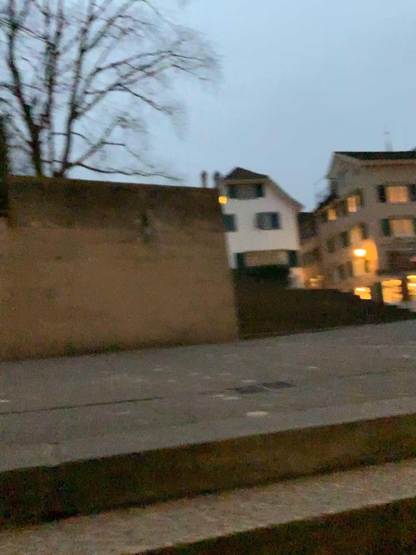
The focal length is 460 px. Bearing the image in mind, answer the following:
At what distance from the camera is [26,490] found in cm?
141

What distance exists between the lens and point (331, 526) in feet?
4.53

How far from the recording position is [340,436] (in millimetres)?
1732

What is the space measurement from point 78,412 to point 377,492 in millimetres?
1833

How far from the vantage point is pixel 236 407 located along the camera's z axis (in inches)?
87.0

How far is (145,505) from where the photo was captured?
147cm

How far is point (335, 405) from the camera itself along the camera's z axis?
1.95 meters

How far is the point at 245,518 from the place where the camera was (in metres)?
1.34

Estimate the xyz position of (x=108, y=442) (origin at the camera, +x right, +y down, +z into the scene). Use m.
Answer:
(-0.34, 0.58, 1.58)

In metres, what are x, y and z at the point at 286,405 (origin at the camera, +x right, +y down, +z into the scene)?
(0.36, 0.60, 2.09)

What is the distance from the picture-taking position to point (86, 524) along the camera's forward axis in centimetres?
132

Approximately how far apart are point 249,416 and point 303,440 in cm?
26

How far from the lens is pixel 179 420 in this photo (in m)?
1.93

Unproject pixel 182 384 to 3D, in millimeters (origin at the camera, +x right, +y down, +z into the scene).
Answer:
(-197, 882, 3639)

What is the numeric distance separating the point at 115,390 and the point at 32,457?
199cm
